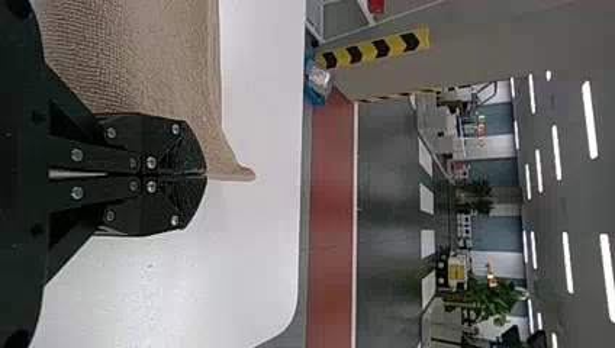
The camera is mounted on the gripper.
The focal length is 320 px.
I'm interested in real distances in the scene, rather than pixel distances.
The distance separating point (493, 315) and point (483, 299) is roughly 38 centimetres.
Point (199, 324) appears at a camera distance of 27 centimetres.
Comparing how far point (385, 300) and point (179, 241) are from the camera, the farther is point (385, 300).
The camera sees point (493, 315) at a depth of 720 centimetres.
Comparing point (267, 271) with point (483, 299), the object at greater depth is point (483, 299).
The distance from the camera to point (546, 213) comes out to 853 centimetres.
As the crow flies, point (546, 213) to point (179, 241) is 1058 centimetres.
